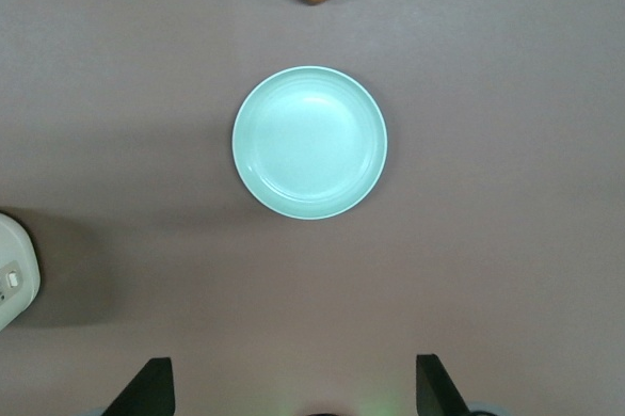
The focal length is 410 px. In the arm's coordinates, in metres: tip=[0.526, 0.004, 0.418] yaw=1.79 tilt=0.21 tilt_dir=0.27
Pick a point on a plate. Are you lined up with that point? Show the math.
Plate: at (309, 133)
Where the gripper would land: (314, 147)
Error right in the image ≈ -0.006 m
Error up in the image ≈ 0.019 m
Image right, in the arm's axes = (cos(yaw), sin(yaw)) = (cos(1.79), sin(1.79)) = (-0.217, 0.976)
Image up, in the arm's axes = (-sin(yaw), cos(yaw)) = (-0.976, -0.217)
Move = error right × image right + error up × image up = -0.006 × (-0.217, 0.976) + 0.019 × (-0.976, -0.217) = (-0.017, -0.010) m
Target = tip + move = (0.526, 0.004) + (-0.017, -0.010) = (0.509, -0.006) m
Length of the move = √((-0.017)² + (-0.010)²) = 0.01972 m
Lined up (within 0.02 m)? 0.01972 < 0.02, so yes
